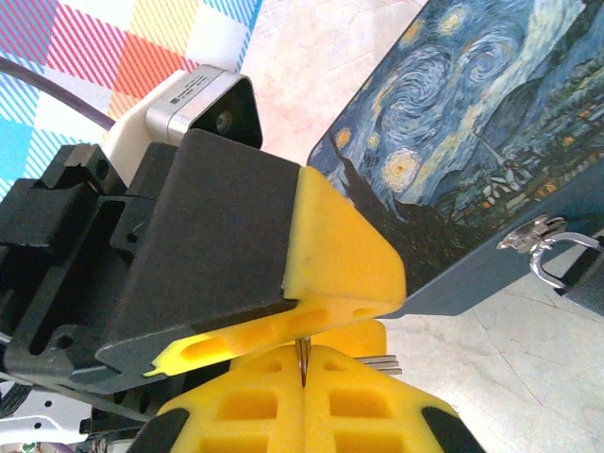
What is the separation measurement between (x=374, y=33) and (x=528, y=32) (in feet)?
0.719

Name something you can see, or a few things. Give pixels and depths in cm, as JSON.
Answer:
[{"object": "tin", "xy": [472, 160], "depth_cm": 16.2}]

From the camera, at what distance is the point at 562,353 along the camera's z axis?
186 mm

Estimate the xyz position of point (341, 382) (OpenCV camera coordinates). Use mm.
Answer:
(8, 30, 72)

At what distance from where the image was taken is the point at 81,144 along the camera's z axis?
0.104 metres

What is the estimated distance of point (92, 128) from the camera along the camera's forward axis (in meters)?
0.574

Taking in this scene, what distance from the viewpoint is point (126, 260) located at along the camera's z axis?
9.0cm

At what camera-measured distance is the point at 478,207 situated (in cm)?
15.7

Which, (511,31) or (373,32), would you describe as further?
(373,32)

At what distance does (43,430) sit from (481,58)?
0.453m

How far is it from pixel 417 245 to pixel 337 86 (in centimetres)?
25.0

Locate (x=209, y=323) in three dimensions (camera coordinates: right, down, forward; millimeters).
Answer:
(-16, 18, 69)

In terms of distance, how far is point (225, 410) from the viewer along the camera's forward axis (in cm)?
6.8

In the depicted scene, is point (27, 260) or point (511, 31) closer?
point (27, 260)

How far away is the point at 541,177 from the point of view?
0.139 m

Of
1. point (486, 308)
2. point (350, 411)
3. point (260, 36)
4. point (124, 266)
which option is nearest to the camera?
point (350, 411)

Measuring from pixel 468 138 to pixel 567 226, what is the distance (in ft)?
0.191

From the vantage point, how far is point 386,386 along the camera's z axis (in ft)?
0.229
